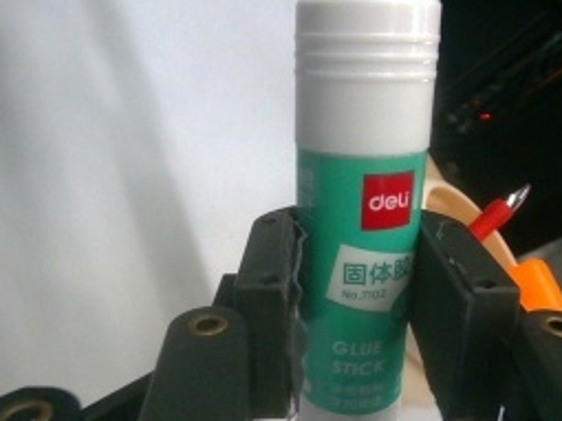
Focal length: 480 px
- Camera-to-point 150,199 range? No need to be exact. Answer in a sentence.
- Its depth is about 24 cm.
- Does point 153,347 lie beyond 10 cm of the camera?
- Yes
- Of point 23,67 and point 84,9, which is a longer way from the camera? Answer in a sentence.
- Point 84,9 sits farther back.
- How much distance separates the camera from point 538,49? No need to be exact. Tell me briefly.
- Maybe 179 cm.
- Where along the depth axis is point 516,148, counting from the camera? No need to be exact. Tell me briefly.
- Around 181 cm.
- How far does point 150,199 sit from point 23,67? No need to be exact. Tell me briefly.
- Roughly 8 cm.
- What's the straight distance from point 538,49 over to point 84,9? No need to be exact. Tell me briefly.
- Straight line: 193 cm.
